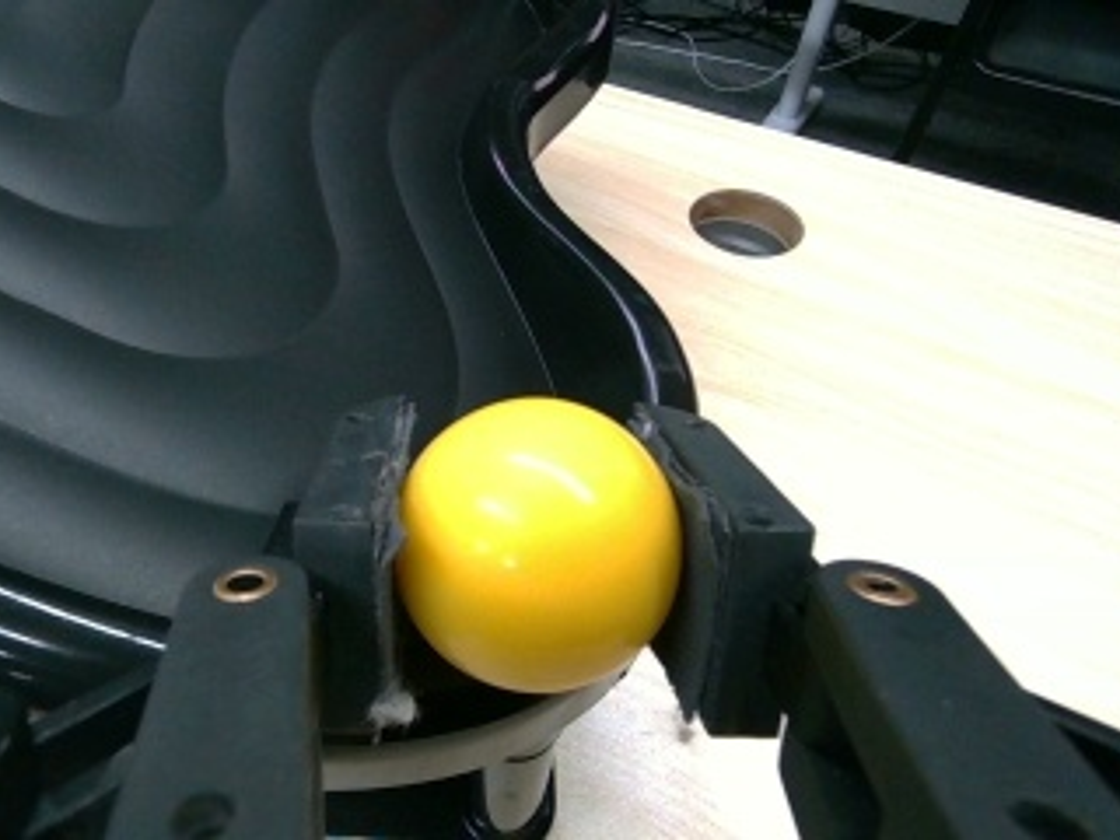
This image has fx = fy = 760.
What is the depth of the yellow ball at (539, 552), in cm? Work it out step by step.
True size ≈ 3.1 cm
Edges: (539, 400), (539, 691)
Size in pixels = 691 - 400 = 291 px
Distance = focal length · true size / size in pixels = 760 · 3.1 / 291 = 8.1 cm
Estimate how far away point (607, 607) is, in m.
0.08
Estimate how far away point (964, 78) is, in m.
0.92
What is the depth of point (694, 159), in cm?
37.2
